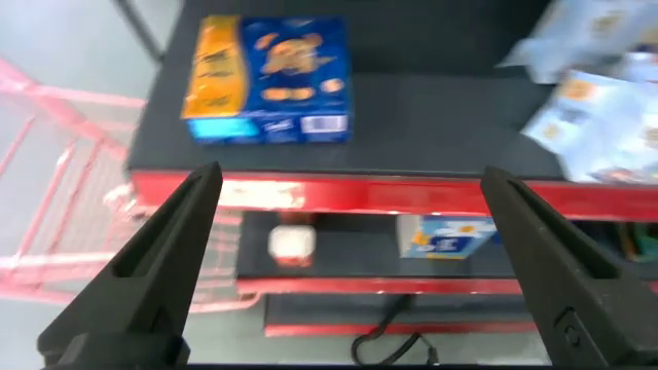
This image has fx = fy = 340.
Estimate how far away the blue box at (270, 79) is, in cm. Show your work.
Physical span ~ 16.3 cm
Endpoints: (189, 79), (348, 79)
Span in the image = 348 - 189 = 159 px
Distance = focal length * physical span / span in the image = 340 * 16.3 / 159 = 34.9 cm
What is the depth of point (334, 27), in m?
0.382
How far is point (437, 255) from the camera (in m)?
0.720
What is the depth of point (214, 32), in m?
0.385
